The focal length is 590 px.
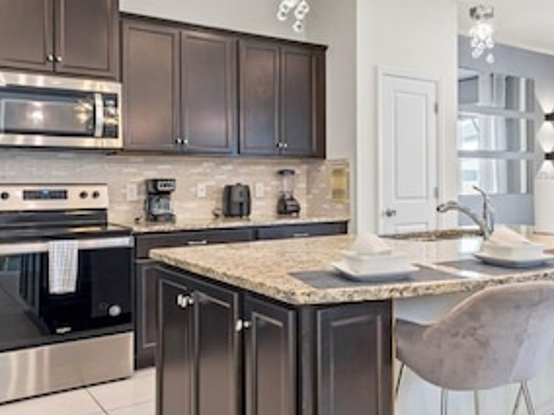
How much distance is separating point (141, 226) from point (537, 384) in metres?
2.64

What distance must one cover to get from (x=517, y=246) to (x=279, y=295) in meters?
0.93

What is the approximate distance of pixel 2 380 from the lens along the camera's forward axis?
3586mm

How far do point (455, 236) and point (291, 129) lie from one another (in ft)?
6.70

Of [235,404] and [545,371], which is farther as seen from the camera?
[545,371]

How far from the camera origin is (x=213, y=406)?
2093mm

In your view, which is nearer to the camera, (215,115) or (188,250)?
(188,250)

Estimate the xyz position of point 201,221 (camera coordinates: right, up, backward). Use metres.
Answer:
(-0.54, -0.10, -4.57)

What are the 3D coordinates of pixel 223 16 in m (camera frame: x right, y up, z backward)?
(-0.42, 1.58, -4.89)

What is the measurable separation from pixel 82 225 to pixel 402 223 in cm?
244

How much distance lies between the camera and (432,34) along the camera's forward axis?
16.4 feet

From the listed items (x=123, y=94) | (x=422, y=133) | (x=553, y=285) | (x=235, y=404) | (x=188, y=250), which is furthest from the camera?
(x=422, y=133)

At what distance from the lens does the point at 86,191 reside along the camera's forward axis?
165 inches

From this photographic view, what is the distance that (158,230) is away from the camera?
4019 millimetres

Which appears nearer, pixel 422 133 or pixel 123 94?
pixel 123 94

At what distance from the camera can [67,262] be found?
3683 millimetres

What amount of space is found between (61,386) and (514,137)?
5.68m

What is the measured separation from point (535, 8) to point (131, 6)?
11.9 ft

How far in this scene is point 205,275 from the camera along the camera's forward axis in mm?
2109

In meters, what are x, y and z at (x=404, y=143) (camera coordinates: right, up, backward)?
(1.10, 0.55, -4.87)

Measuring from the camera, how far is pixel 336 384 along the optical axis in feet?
5.40

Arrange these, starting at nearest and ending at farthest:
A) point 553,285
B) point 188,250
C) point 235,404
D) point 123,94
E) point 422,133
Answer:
point 553,285 < point 235,404 < point 188,250 < point 123,94 < point 422,133

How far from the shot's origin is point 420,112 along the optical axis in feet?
16.3
